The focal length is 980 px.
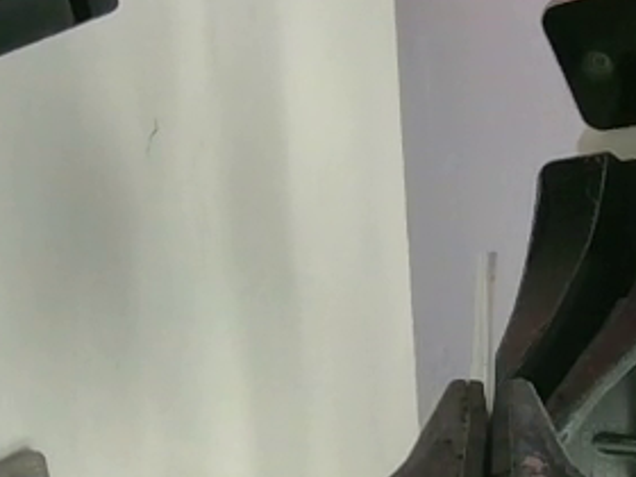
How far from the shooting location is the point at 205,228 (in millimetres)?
437

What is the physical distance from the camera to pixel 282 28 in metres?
0.532

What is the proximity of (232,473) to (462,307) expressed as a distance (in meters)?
0.398

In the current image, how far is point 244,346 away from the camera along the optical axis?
0.463 metres

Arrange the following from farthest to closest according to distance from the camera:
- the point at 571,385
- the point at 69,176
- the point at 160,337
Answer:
1. the point at 160,337
2. the point at 69,176
3. the point at 571,385

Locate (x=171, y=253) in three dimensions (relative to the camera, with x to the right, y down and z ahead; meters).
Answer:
(-0.055, 0.006, 0.407)

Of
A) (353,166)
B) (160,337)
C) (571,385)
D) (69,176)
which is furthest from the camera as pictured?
(353,166)

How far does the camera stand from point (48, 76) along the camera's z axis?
0.340 meters

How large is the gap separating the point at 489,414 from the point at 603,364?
0.073m

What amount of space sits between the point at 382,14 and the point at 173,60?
0.325 m

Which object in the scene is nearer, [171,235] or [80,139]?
[80,139]

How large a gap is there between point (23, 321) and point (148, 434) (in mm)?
81

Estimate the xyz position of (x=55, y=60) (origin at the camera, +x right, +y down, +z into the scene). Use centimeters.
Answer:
(-8.3, -5.8, 34.4)

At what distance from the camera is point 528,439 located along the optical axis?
111mm

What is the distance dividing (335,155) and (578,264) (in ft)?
1.244

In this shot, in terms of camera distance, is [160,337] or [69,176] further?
[160,337]

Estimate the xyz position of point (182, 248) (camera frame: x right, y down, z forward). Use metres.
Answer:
(-0.052, 0.005, 0.415)

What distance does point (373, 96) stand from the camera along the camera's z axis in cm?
67.8

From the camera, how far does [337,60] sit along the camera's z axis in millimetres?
614

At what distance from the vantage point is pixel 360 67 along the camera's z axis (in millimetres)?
652

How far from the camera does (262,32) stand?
51.0 centimetres

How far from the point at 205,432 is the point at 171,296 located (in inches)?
2.37
